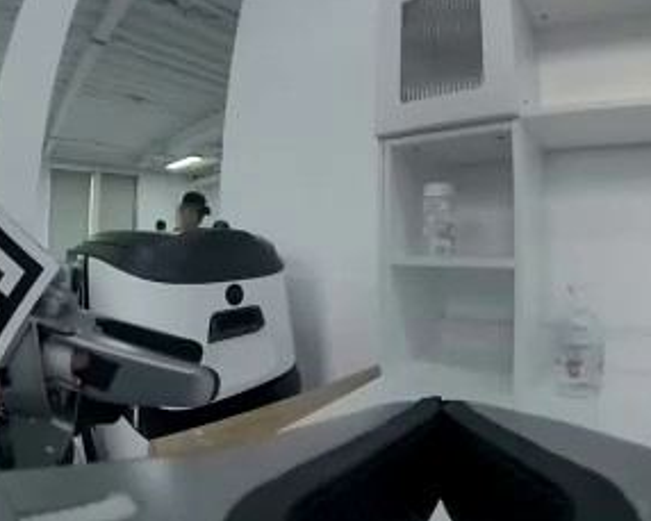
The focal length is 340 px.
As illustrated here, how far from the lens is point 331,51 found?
3.560 ft

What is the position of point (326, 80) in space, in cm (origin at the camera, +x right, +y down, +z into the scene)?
(-2.2, -60.3, 110.4)

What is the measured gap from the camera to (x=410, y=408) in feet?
0.332

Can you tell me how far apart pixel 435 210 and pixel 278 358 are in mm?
619

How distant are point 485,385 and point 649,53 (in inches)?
31.04

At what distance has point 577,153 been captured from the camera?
57.5 cm

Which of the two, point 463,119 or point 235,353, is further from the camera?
point 235,353

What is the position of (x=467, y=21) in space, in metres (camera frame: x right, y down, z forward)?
(0.230, -0.438, 0.502)

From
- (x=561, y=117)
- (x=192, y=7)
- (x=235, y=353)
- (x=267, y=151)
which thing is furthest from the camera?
(x=192, y=7)

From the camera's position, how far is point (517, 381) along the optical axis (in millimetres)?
499

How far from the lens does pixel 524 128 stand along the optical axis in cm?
48.2

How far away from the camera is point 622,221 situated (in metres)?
0.517

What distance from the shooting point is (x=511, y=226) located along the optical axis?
697mm

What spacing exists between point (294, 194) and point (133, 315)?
67.2 cm

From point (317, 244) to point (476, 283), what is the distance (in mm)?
566

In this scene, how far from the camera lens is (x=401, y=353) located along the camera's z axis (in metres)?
0.714

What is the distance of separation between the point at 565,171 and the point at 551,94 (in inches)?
7.33

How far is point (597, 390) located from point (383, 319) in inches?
16.92

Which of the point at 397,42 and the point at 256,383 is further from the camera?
the point at 256,383

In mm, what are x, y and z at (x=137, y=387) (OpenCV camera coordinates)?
(-117, 76, 209)

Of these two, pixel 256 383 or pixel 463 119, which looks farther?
pixel 256 383

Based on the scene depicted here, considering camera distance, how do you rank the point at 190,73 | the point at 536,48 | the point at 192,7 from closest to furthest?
the point at 536,48, the point at 192,7, the point at 190,73

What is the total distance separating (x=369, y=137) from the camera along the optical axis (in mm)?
976
